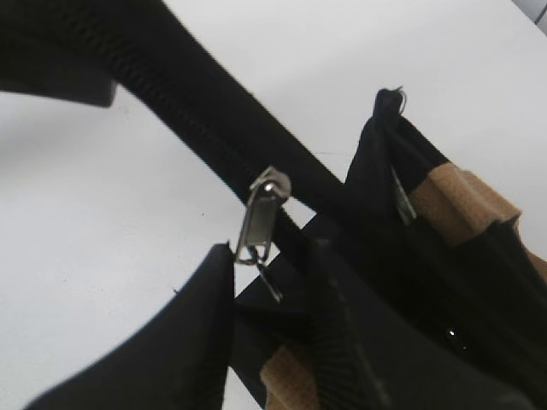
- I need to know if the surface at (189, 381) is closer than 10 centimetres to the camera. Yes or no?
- yes
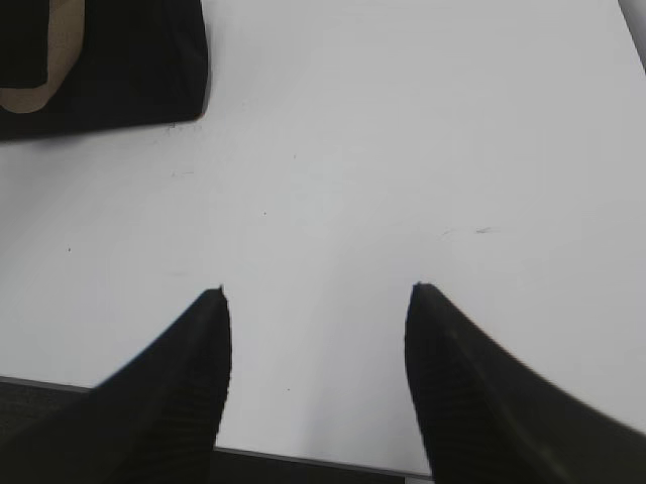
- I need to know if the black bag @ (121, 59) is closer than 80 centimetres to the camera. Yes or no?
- yes
